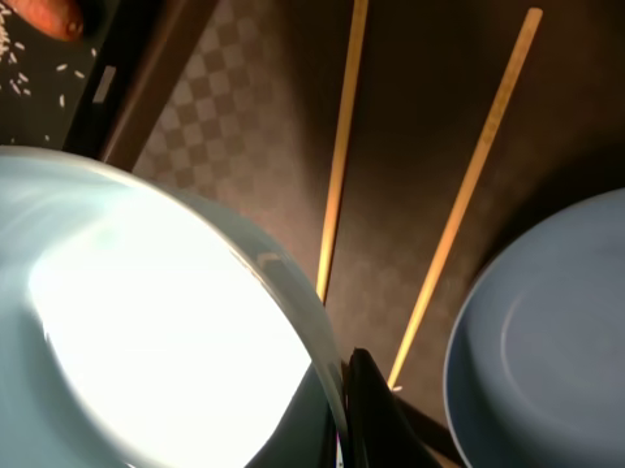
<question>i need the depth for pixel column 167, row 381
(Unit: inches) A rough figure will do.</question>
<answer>5 in</answer>
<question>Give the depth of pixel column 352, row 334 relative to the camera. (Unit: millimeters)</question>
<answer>269 mm</answer>
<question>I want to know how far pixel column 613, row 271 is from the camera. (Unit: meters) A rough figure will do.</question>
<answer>0.24 m</answer>
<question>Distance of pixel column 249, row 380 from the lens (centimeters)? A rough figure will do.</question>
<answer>13 cm</answer>
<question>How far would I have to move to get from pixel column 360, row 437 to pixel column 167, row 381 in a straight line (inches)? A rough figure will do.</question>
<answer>4 in</answer>
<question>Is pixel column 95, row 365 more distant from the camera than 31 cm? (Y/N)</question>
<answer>N</answer>
